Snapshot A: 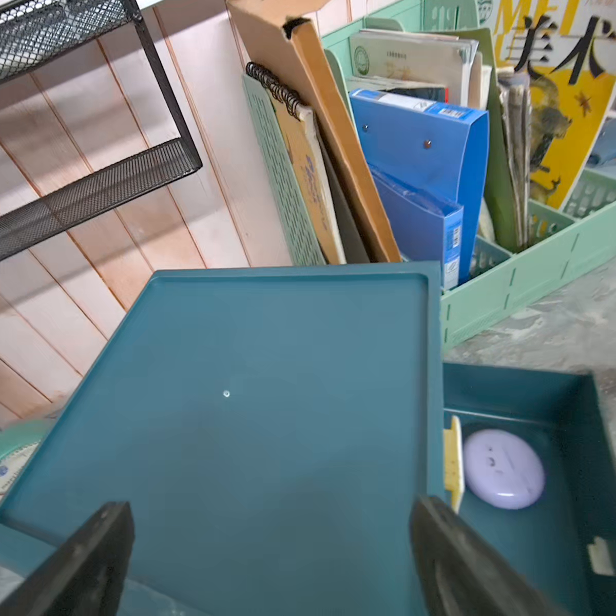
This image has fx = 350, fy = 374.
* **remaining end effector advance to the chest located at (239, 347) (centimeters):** 10
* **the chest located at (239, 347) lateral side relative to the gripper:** left
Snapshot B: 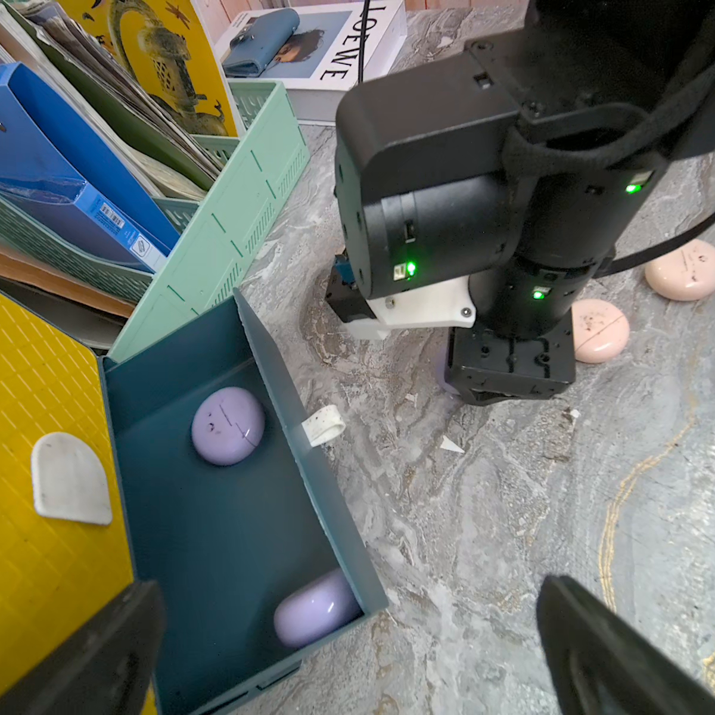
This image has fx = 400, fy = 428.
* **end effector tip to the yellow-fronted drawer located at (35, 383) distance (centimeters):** 17
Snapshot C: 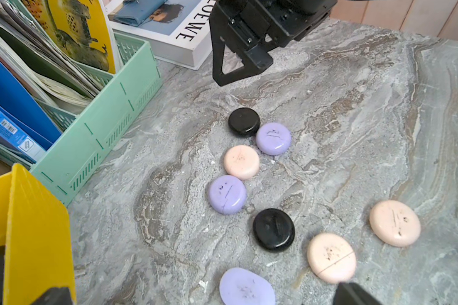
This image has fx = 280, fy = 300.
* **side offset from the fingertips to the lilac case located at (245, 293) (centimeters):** right by 4
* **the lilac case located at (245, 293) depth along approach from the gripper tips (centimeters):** 13
